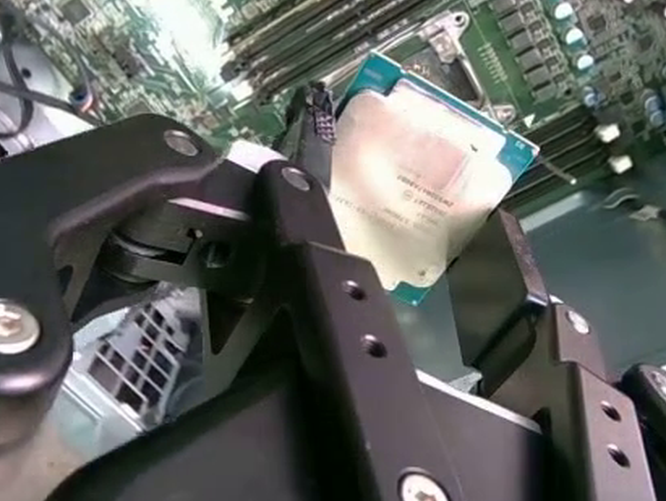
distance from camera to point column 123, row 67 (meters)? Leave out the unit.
0.338
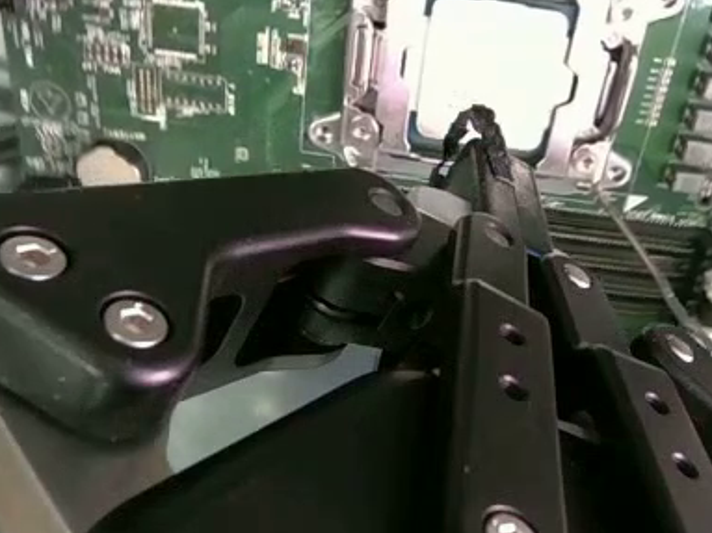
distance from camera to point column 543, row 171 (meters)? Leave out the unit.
0.226
